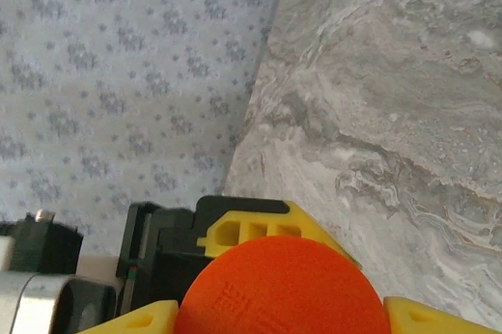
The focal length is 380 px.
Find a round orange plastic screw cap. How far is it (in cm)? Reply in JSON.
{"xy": [282, 324], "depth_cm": 7.9}
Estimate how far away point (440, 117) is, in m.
0.382
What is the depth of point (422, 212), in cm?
37.6
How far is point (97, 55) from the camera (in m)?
0.636
